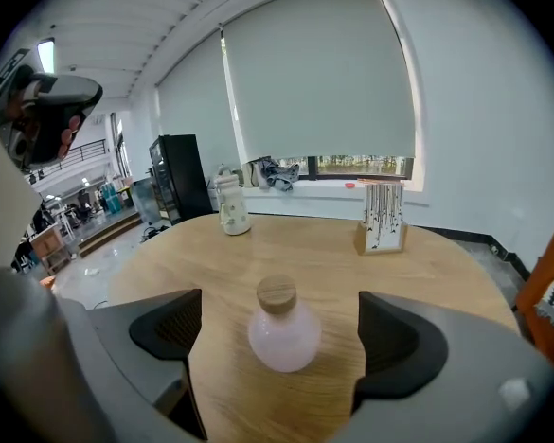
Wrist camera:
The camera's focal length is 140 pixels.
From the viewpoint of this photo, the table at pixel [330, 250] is 28.0 centimetres away.
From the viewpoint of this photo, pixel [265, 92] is 112.0 centimetres away.
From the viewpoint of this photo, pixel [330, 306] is 16.9 centimetres away.
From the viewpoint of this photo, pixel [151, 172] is 215.2 centimetres away.
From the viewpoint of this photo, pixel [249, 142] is 145.5 centimetres away.
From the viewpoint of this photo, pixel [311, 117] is 107.9 centimetres away.
